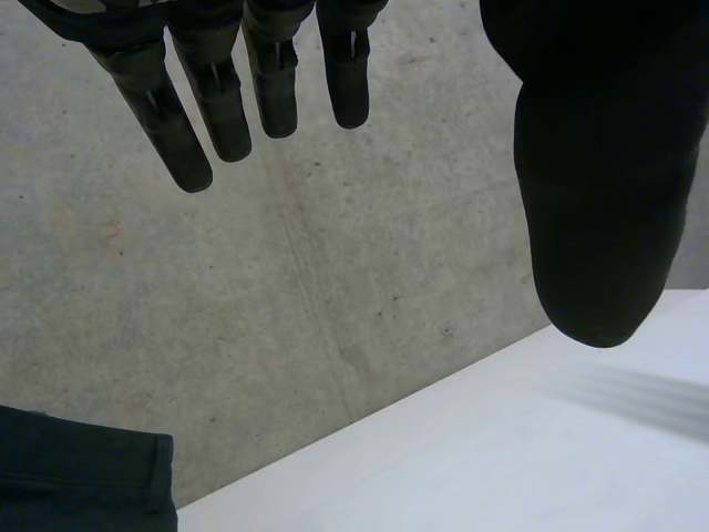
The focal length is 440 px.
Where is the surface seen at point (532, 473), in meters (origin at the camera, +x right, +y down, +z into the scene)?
(0.179, 0.207, 0.438)

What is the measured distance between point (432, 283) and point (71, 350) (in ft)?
1.869

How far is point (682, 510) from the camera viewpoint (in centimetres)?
34.0

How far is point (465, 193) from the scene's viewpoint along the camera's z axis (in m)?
0.819

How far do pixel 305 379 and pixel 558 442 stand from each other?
379 millimetres

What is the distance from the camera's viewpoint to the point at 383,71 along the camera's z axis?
77.0cm

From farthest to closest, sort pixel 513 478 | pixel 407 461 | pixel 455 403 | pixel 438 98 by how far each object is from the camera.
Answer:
pixel 438 98
pixel 455 403
pixel 407 461
pixel 513 478

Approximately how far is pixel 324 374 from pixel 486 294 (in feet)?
1.134

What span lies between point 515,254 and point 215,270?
0.563 meters

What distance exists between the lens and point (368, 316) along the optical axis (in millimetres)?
741

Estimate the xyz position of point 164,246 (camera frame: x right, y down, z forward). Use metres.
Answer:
(-0.280, -0.034, 0.634)

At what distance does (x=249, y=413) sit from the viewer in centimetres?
66.7

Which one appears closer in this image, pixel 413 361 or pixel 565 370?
pixel 565 370

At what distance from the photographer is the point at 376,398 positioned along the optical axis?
2.431 ft

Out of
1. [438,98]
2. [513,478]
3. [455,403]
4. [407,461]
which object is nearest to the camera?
[513,478]

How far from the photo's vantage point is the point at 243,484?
2.074 feet

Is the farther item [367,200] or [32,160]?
[367,200]

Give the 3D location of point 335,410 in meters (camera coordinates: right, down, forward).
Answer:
(-0.034, 0.232, 0.715)

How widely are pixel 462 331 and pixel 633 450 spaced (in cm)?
39.4

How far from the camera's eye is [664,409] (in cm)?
47.1

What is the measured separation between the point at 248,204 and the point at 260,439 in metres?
0.366

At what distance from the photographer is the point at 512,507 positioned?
1.318ft
